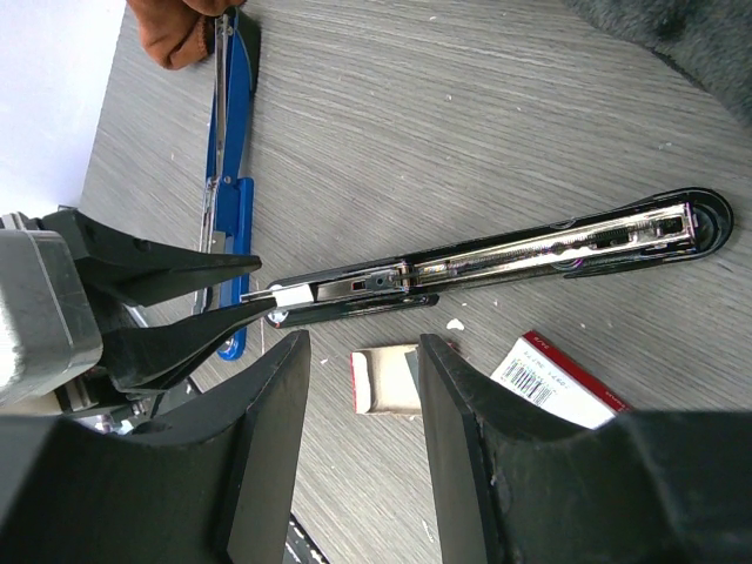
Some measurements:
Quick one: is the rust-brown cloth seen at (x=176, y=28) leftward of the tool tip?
yes
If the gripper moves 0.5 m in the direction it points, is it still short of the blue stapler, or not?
no
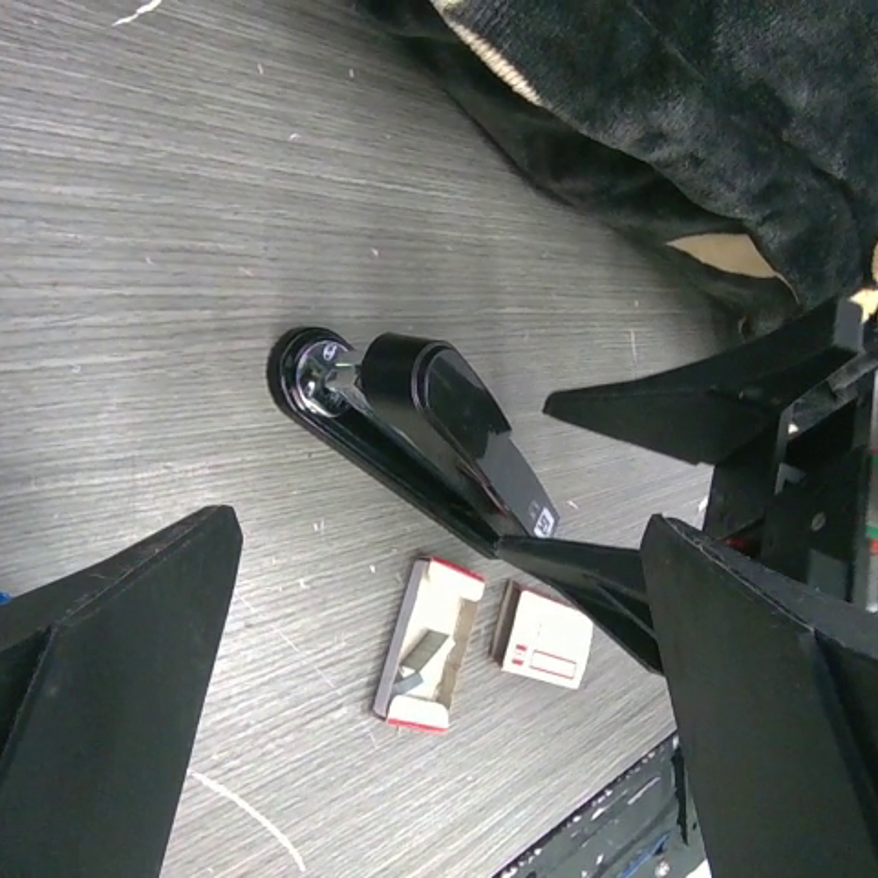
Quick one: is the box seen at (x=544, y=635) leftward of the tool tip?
no
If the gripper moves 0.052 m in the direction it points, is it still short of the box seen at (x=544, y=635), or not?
yes
